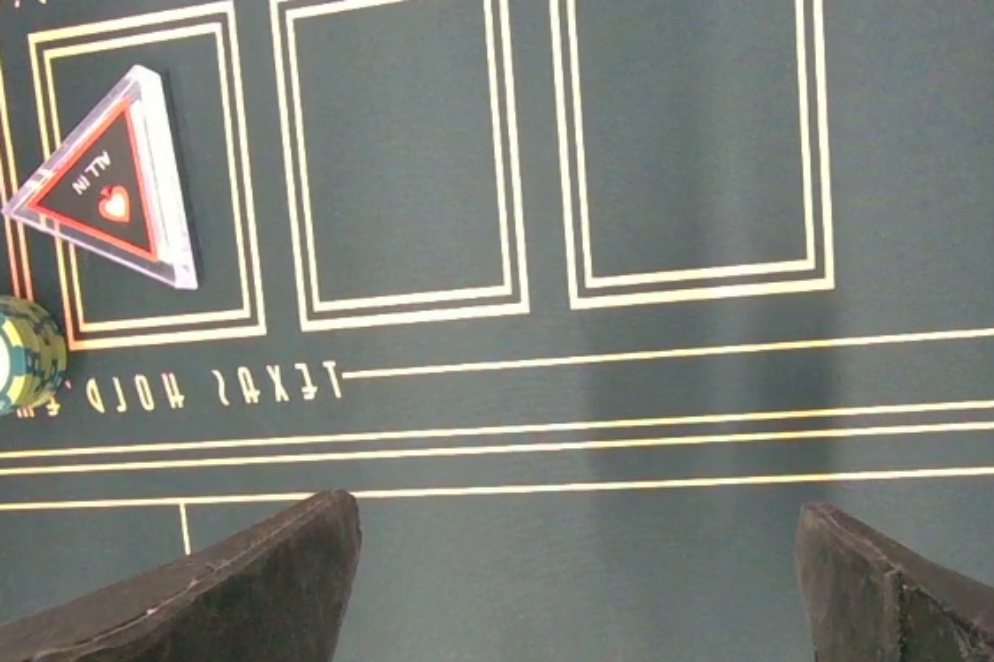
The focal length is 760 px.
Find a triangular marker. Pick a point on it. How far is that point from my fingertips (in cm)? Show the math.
Where the fingertips would meet: at (572, 511), depth ≈ 14.9 cm
Triangular marker: at (103, 195), depth ≈ 24.8 cm
Forward = object depth - fingertip depth = 24.8 - 14.9 = 9.9 cm
Right of the fingertips ≈ -15.9 cm
Down from the fingertips ≈ -9.2 cm
Distance = √(forward² + right² + down²) = √(9.9² + (-15.9)² + (-9.2)²) = 20.9 cm
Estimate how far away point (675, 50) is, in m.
0.221
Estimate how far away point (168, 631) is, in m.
0.085
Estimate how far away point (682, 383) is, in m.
0.230
